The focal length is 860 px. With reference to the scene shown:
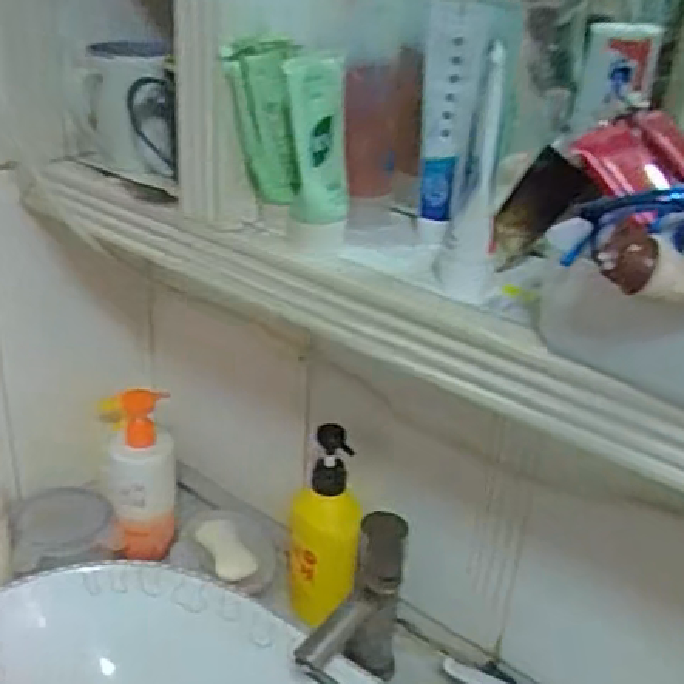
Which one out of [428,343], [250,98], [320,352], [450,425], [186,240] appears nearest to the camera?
[428,343]

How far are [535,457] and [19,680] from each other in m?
0.51

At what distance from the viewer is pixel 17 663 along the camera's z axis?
0.79 metres

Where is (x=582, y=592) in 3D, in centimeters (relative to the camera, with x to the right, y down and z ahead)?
(20.7, 21.5, 74.5)

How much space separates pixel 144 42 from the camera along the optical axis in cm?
73.9

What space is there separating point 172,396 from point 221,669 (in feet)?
0.95

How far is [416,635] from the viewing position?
2.882 feet

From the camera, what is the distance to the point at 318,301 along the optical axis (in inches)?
24.12

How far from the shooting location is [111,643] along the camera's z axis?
0.81 meters

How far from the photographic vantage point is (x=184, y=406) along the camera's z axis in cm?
93.4

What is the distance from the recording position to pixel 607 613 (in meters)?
0.74

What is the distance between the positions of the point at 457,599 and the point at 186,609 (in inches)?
10.51

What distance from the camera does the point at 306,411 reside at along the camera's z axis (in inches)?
35.82

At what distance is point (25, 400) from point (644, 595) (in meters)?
0.63

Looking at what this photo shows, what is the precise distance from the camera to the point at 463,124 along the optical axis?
0.62 meters

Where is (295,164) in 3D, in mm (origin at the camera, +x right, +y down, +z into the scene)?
(-33, -126, 612)

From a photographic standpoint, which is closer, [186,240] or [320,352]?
[186,240]

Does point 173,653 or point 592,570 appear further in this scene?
point 173,653

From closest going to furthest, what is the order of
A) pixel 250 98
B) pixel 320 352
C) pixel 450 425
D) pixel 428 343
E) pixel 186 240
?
pixel 428 343, pixel 250 98, pixel 186 240, pixel 450 425, pixel 320 352

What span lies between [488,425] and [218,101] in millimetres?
351

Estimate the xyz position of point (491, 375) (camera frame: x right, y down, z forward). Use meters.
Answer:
(0.093, 0.021, 0.536)

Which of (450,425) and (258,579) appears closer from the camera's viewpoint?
(450,425)

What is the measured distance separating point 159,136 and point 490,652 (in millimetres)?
568
